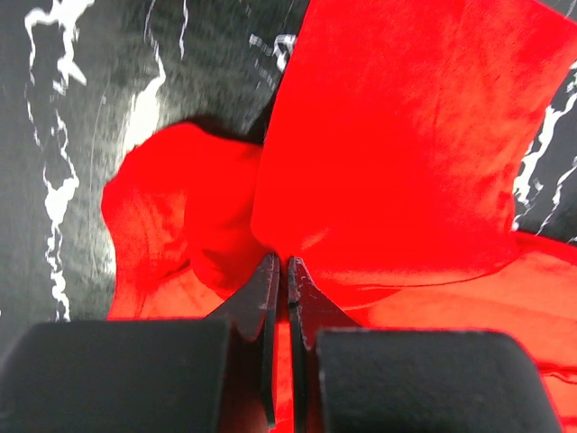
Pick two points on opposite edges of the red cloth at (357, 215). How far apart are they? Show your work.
Actual size ≈ 26.5 cm
Opposite edges: (104, 215), (512, 215)
Apparent size = 512 − 104 = 408 px
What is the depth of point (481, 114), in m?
0.21
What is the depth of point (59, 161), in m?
0.18
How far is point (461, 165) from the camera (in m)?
0.22
